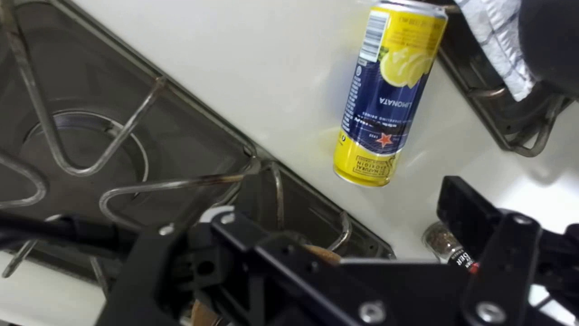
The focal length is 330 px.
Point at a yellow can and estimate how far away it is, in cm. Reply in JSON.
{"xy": [407, 23], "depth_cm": 23.5}
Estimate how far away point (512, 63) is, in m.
0.29
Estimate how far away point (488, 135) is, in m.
0.37
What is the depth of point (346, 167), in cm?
29.5
